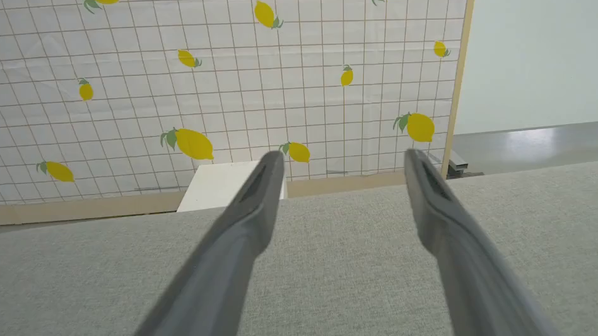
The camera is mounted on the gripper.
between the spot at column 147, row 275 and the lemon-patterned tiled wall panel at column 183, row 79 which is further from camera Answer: the lemon-patterned tiled wall panel at column 183, row 79
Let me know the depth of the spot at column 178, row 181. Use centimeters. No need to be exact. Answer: 86 cm
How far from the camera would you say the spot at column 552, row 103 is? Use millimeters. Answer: 991 mm
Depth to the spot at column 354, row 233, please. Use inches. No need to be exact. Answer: 11 in
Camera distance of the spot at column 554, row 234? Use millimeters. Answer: 241 mm
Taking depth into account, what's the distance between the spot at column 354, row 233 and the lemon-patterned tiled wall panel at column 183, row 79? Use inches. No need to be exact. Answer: 24 in
